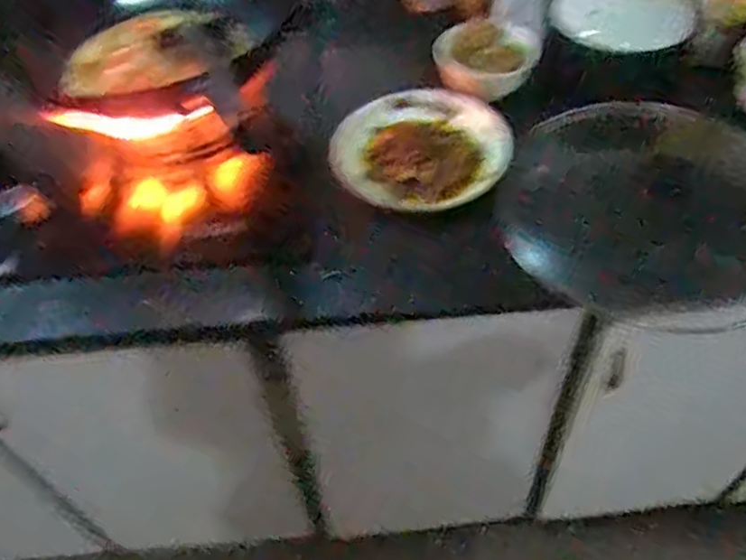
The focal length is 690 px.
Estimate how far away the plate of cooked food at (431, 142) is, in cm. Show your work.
Endpoints: (328, 150), (513, 150)
Physical size ≈ 22.1 cm
Size in pixels = 513 − 328 = 185 px
Depth = focal length × physical size / size in pixels = 690 × 22.1 / 185 = 82.4 cm
